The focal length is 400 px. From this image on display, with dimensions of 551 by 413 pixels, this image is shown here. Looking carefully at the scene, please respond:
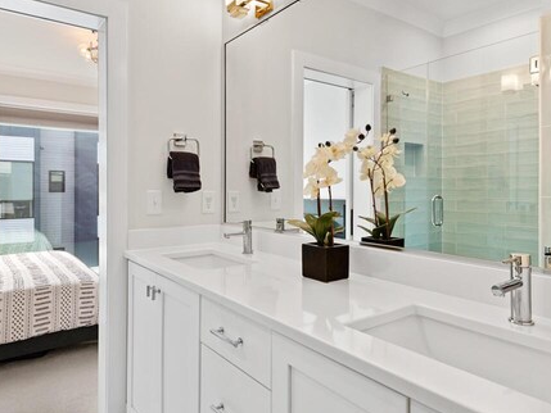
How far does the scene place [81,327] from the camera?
2705mm

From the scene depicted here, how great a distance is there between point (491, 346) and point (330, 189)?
757mm

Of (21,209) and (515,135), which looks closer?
(515,135)

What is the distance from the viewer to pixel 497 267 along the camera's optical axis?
108 centimetres

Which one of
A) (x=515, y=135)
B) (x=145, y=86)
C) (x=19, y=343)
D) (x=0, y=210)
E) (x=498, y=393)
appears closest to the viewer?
(x=498, y=393)

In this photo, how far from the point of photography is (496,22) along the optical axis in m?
1.08

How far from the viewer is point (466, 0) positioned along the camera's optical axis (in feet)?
3.79

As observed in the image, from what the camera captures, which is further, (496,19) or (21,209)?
(21,209)

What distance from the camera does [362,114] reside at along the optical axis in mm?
1416

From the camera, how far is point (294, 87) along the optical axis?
176 cm

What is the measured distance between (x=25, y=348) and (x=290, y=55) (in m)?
2.39

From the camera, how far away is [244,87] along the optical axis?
2007 mm

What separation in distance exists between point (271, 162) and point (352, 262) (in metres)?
0.66

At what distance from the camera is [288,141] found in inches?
70.8

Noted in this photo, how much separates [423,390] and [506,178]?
2.27ft

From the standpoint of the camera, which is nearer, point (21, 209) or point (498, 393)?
point (498, 393)

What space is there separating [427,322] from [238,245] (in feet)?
3.81

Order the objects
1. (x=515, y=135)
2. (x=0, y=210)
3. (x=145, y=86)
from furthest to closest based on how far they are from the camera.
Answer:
(x=0, y=210), (x=145, y=86), (x=515, y=135)

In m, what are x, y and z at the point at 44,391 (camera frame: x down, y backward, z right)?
(1.05, -2.24, -1.32)

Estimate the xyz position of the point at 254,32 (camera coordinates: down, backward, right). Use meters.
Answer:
(-0.85, -1.94, -0.10)

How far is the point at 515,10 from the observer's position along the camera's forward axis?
3.42ft

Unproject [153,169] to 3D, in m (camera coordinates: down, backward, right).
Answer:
(-0.18, -1.93, -0.60)

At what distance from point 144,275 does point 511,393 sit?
137cm
